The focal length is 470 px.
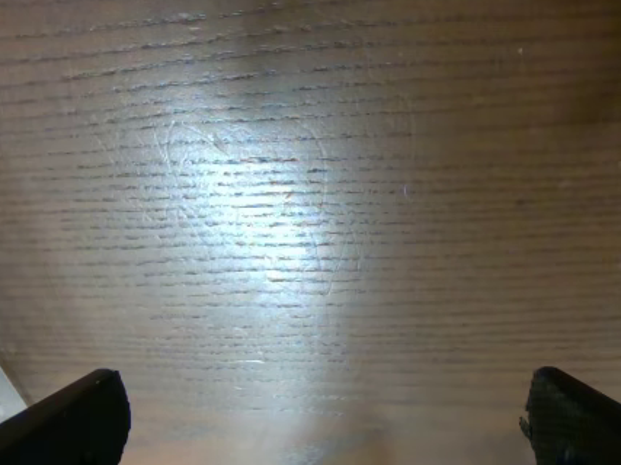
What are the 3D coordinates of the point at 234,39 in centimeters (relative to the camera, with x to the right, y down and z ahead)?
(-1.9, -4.8, 11.8)

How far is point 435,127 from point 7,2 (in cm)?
11.2

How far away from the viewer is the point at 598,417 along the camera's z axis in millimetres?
71

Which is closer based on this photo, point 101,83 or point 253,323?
point 101,83

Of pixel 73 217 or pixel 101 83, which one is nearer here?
pixel 101 83

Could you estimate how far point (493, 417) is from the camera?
0.20 m

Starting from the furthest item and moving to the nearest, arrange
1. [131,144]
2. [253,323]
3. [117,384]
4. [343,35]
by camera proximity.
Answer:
[253,323]
[131,144]
[343,35]
[117,384]

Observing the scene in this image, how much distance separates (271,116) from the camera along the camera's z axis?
5.08 inches

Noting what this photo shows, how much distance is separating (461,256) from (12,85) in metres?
0.14

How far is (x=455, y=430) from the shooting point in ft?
0.69

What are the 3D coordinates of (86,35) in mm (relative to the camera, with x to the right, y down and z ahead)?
(-56, -50, 119)

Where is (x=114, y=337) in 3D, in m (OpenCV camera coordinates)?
(-0.077, 0.041, 0.185)

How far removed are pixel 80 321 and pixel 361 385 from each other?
11.3 cm

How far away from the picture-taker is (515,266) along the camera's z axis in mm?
153

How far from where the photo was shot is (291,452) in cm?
22.7

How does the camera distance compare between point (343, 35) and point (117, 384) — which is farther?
point (343, 35)

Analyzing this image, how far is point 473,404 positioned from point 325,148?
0.13 meters

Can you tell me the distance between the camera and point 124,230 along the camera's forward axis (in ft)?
0.51

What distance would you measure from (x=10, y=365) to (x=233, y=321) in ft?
0.34

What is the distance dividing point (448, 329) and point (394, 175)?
2.68 inches

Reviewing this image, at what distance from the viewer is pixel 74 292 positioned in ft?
0.56

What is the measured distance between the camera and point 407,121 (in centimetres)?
12.7

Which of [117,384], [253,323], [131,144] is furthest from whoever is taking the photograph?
[253,323]
